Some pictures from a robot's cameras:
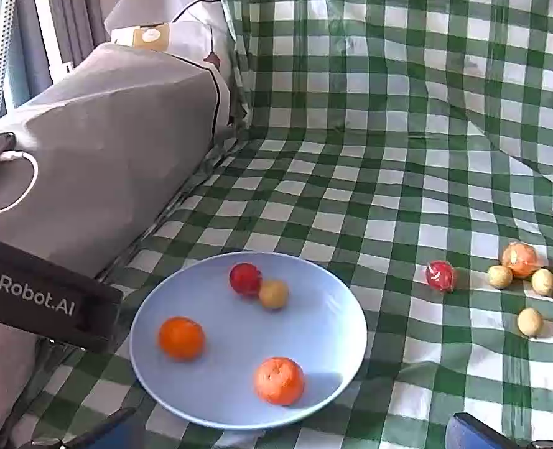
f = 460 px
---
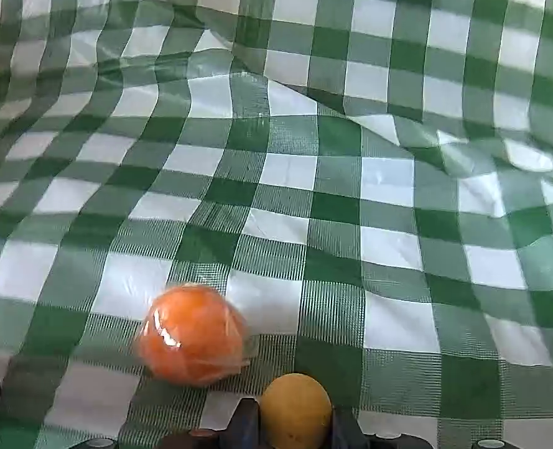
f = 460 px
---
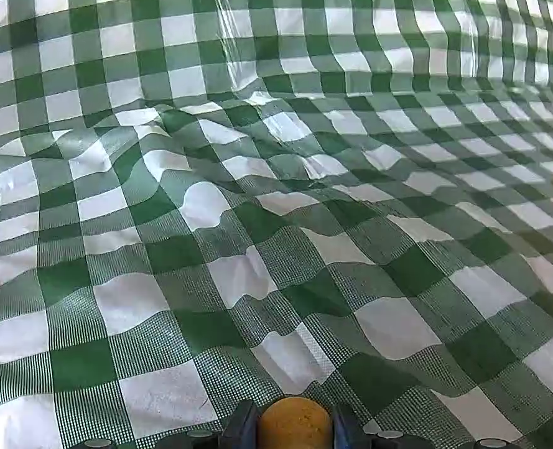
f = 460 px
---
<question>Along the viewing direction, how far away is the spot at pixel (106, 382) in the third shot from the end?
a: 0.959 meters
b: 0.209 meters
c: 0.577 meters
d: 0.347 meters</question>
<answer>d: 0.347 meters</answer>
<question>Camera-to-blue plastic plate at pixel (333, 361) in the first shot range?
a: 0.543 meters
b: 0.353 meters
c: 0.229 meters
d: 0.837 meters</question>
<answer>b: 0.353 meters</answer>
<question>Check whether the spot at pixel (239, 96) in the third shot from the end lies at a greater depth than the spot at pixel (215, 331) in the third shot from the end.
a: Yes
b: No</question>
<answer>a: Yes</answer>
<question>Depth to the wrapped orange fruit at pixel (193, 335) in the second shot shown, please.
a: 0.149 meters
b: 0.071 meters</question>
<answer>a: 0.149 meters</answer>
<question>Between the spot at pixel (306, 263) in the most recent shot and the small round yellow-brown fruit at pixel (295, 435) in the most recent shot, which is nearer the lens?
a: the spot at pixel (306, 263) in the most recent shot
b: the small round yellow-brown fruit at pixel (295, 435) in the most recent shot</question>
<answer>b: the small round yellow-brown fruit at pixel (295, 435) in the most recent shot</answer>
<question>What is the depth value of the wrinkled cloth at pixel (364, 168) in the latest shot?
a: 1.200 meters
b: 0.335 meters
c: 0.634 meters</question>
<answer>b: 0.335 meters</answer>
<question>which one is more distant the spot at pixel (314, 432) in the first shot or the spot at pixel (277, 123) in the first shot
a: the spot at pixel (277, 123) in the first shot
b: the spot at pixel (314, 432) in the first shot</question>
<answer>a: the spot at pixel (277, 123) in the first shot</answer>
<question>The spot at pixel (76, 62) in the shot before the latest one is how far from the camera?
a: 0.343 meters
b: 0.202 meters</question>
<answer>a: 0.343 meters</answer>
